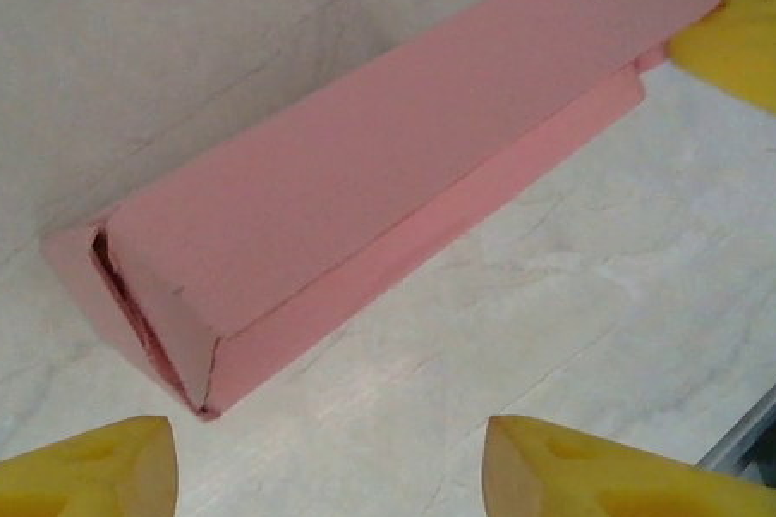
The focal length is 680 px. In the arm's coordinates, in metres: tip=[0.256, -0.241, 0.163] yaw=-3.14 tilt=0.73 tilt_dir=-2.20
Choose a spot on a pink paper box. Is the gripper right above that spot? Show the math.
Pink paper box: pixel (217, 273)
Spot straight below the gripper: (121, 353)
Gap right in the image: about -0.009 m (measured in the arm's xy plane; from this camera angle, the point appears right of the landing spot)
Gap up in the image: about 0.025 m
Image right, in the arm's axes = (cos(yaw), sin(yaw)) = (cos(-3.14), sin(-3.14)) = (-1.000, -0.002)
Image up, in the arm's axes = (-sin(yaw), cos(yaw)) = (0.002, -1.000)
Move = gap right * image right + gap up * image up = -0.009 * (-1.000, -0.002) + 0.025 * (0.002, -1.000) = (0.009, -0.025) m
Target = tip + move = (0.256, -0.241) + (0.009, -0.025) = (0.265, -0.266) m
Distance to move = sqrt(0.009^2 + (-0.025)^2) = 0.027 m
Lined up (within 0.02 m)? 0.027 >= 0.02, so no
